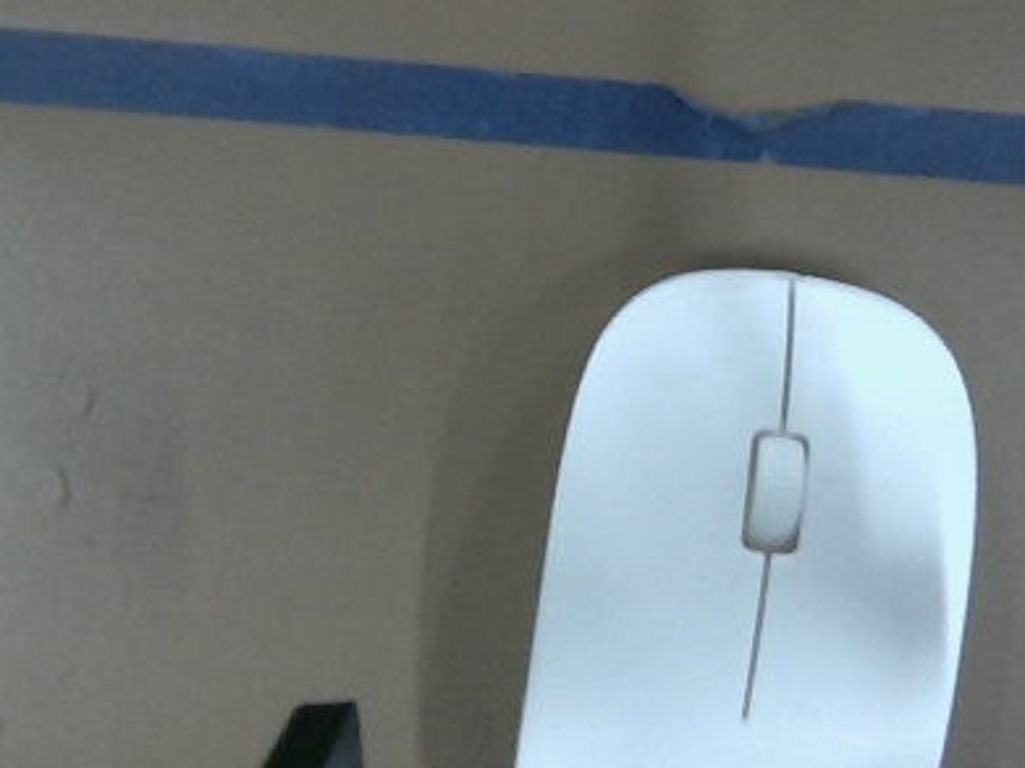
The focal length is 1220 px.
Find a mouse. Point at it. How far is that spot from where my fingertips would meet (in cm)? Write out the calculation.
Where the fingertips would meet: pixel (724, 722), depth ~ 16.0 cm
Mouse: pixel (761, 556), depth ~ 16.4 cm
Ahead = object depth - fingertip depth = 16.4 - 16.0 = 0.4 cm
Right of the fingertips ~ 0.5 cm
Down from the fingertips ~ -2.1 cm
Straight-line distance = sqrt(ahead**2 + right**2 + down**2) = sqrt(0.4**2 + 0.5**2 + (-2.1)**2) = 2.2 cm
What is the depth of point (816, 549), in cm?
16.4
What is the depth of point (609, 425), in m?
0.162
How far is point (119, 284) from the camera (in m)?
0.173
